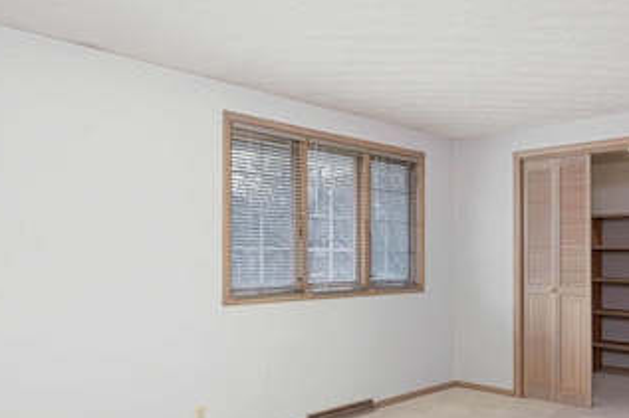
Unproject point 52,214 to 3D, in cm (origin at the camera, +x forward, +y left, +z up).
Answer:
(352, 134, -4)

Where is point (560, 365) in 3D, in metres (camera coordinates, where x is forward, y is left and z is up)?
(4.89, -2.09, -1.33)

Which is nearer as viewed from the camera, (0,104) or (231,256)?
(0,104)

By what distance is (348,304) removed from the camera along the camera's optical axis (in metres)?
4.87

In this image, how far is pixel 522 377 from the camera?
516 centimetres

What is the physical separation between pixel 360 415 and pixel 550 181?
2.51 m

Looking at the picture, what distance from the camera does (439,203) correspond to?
223 inches

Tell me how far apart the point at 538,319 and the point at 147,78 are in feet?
11.7

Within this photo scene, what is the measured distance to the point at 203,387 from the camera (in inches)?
158

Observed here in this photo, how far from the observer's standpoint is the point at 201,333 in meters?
4.04

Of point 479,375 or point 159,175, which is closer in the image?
point 159,175

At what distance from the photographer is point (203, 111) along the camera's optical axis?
4.14m

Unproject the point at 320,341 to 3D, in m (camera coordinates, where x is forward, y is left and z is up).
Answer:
(4.65, -0.06, -1.01)

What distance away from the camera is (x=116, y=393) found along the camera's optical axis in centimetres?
368

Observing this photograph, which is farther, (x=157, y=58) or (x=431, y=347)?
(x=431, y=347)

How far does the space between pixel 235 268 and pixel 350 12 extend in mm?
2025

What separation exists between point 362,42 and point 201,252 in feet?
5.58

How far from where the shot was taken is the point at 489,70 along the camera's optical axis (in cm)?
361

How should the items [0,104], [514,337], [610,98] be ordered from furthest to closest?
[514,337] > [610,98] > [0,104]

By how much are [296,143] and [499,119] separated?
5.41ft

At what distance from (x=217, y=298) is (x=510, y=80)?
235 centimetres

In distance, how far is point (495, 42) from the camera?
10.3 ft

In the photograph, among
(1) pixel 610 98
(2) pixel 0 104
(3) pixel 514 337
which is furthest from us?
(3) pixel 514 337
